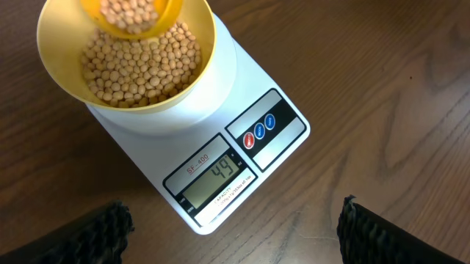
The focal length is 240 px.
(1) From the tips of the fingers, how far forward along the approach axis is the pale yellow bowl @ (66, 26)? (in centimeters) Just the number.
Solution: 11.4
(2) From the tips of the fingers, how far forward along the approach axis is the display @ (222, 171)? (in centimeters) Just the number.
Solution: 10.8
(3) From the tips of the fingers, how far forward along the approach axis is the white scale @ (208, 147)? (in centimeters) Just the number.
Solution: 11.9
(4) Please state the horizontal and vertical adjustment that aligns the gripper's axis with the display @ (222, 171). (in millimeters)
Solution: 13 to the left, then 55 down
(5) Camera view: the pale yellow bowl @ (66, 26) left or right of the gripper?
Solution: left
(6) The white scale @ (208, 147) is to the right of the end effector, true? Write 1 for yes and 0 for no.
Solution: 0
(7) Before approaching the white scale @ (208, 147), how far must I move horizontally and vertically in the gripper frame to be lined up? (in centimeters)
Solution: 2.6 to the left, then 3.5 down
